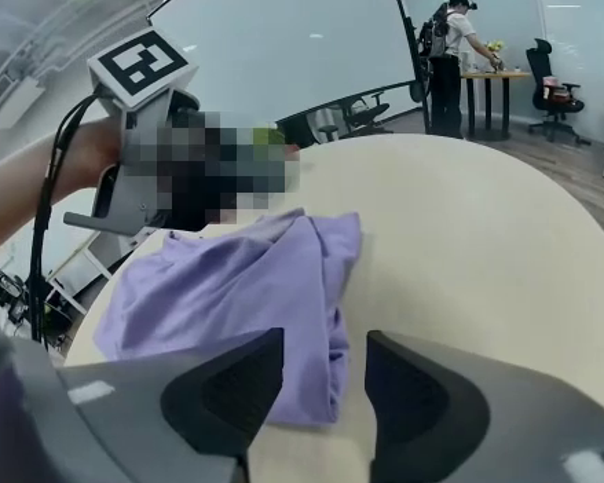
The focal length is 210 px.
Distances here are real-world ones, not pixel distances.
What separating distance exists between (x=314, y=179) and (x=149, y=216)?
1.162ft

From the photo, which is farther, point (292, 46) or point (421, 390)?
point (292, 46)

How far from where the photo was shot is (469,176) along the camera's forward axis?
24.5cm

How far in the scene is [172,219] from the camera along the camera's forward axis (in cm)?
18.8

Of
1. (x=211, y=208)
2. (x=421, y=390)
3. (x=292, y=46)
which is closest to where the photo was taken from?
(x=421, y=390)

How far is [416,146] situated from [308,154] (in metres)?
0.328

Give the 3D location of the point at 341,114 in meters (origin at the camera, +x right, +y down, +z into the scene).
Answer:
(0.526, -1.772, 2.582)

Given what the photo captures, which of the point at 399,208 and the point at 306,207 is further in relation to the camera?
the point at 306,207

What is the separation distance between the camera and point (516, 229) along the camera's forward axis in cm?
15.2

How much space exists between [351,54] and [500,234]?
104.0 cm

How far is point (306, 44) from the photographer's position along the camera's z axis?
734 mm

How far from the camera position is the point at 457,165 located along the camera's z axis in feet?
0.912

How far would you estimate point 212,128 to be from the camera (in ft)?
0.489

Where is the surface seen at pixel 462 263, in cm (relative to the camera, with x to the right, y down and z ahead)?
(14.9, 2.2, 16.0)

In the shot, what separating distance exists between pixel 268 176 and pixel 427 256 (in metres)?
0.172

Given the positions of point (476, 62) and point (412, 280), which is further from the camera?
point (476, 62)

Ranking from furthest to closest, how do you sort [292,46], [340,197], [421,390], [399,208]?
[292,46], [340,197], [399,208], [421,390]

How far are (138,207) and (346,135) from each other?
312.4cm

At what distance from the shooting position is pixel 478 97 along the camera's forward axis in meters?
1.813

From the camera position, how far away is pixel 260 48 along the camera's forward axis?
0.760 meters

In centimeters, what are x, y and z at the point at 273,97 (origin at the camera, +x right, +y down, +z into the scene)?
(-16.0, -71.8, 91.3)

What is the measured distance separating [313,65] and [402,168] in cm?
84.6

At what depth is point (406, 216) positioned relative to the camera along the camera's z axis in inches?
9.44
